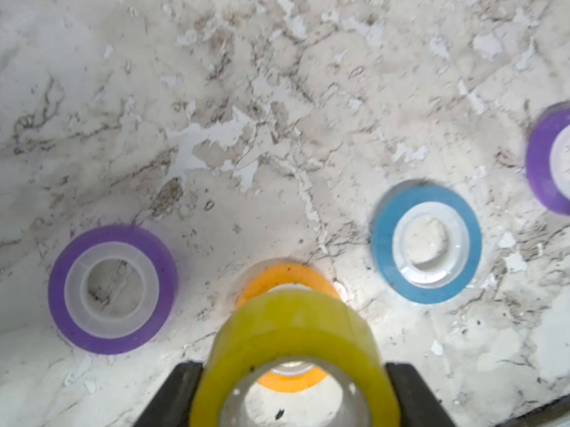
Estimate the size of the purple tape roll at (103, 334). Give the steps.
Physical span ≈ 5.4 cm
Edges: (48, 289), (176, 289)
Apparent span = 176 - 48 = 128 px
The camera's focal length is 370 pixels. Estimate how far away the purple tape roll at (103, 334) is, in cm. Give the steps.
Depth = focal length * physical span / apparent span = 370 * 5.4 / 128 = 15.6 cm
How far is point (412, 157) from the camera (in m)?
0.188
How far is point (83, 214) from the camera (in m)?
0.169
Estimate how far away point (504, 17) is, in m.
0.194
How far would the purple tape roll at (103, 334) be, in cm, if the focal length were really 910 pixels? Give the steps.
Depth = focal length * physical span / apparent span = 910 * 5.4 / 128 = 38.4 cm
